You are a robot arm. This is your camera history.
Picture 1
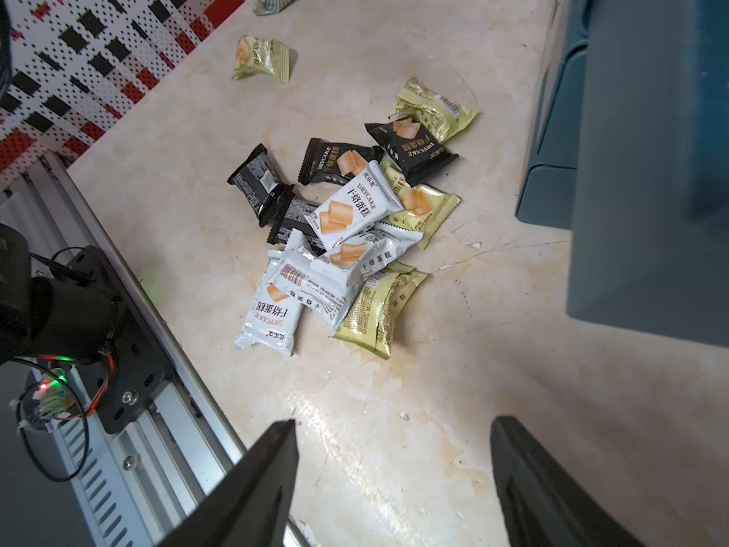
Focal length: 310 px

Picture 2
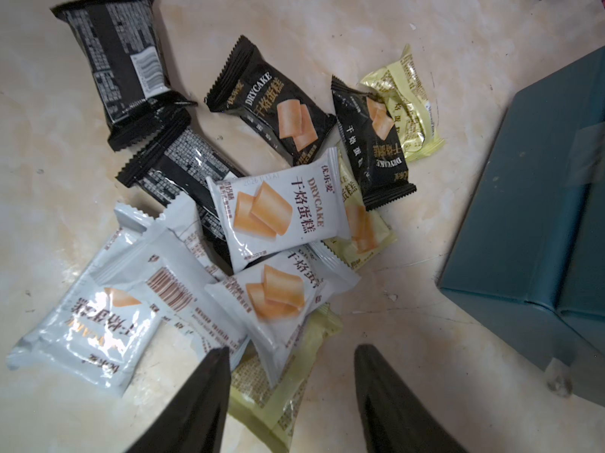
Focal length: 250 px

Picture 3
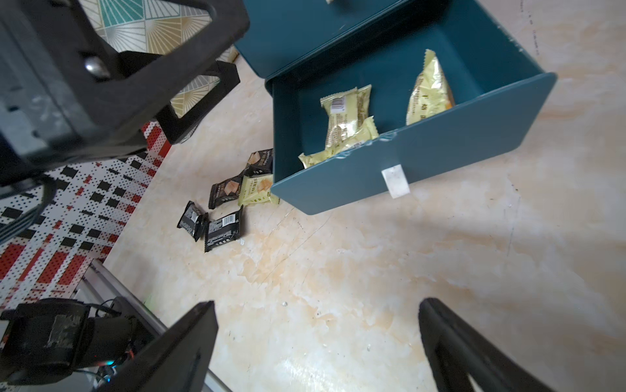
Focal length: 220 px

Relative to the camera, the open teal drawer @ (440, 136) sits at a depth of 0.147 m.
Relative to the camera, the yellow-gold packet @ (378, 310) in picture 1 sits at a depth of 0.234 m.
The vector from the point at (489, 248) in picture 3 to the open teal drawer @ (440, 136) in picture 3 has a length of 0.137 m.
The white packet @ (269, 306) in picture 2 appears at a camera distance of 0.129 m.
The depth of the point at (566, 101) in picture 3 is 0.234 m.
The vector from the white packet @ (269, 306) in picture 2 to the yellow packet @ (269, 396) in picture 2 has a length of 0.050 m.
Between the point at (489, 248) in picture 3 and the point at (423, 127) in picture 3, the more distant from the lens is the point at (489, 248) in picture 3.
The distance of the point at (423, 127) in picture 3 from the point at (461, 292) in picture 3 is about 0.162 m.
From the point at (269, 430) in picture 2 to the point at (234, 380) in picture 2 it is 0.032 m.
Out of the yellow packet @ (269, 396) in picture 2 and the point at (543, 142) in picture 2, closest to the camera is the yellow packet @ (269, 396) in picture 2.
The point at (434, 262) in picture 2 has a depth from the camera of 0.219 m.
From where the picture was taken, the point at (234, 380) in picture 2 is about 0.140 m away.
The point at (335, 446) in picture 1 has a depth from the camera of 0.244 m.
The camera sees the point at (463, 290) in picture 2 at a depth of 0.189 m.
